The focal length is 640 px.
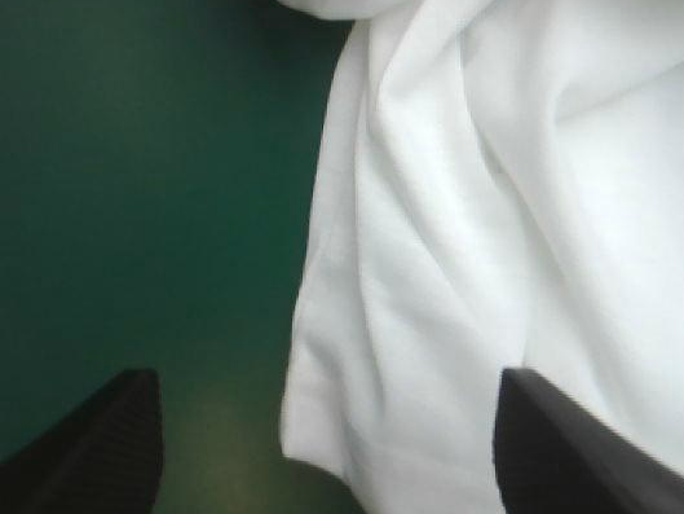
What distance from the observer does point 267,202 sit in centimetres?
20.2

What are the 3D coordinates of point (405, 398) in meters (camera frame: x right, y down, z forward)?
(0.017, 0.037, 0.169)

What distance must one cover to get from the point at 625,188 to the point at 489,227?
0.126ft

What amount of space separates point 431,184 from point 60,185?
0.421ft

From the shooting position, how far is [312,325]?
0.19 meters

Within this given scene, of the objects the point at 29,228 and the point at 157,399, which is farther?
the point at 29,228

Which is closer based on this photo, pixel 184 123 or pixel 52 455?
pixel 52 455

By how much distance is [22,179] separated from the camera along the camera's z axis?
219 millimetres

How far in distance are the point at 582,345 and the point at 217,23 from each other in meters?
0.15

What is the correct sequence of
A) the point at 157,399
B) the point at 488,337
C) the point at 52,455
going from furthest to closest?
the point at 488,337 → the point at 157,399 → the point at 52,455

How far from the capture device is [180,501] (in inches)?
7.92

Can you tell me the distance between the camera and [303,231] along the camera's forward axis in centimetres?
19.9

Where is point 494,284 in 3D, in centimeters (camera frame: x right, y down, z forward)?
(4.0, 0.7, 17.0)

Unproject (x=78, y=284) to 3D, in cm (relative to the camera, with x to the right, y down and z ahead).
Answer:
(-8.8, 0.9, 21.3)

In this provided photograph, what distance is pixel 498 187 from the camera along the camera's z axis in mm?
177

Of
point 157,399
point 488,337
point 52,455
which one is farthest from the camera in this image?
point 488,337

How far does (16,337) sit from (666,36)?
0.22 m

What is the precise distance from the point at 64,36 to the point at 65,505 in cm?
18.7

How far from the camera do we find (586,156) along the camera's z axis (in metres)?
0.18

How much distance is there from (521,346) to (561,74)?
0.237 ft

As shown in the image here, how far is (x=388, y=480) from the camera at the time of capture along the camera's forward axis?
171 mm

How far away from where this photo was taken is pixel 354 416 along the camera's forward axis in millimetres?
176
